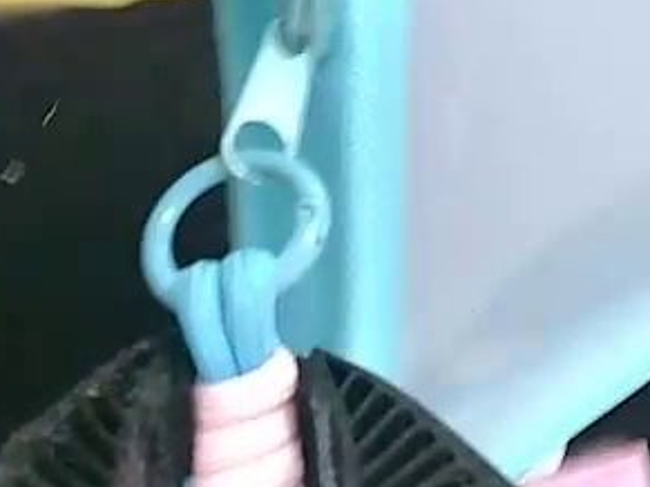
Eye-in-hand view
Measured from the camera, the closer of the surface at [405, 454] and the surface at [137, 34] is the surface at [405, 454].
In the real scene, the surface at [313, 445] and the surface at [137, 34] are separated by 15.6 cm, point to point.
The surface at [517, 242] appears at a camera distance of 27.0 cm.
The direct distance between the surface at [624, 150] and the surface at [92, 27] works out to 14.7 cm.
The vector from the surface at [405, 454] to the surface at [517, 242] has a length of 16.7 cm.
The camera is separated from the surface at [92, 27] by 25.0 cm.
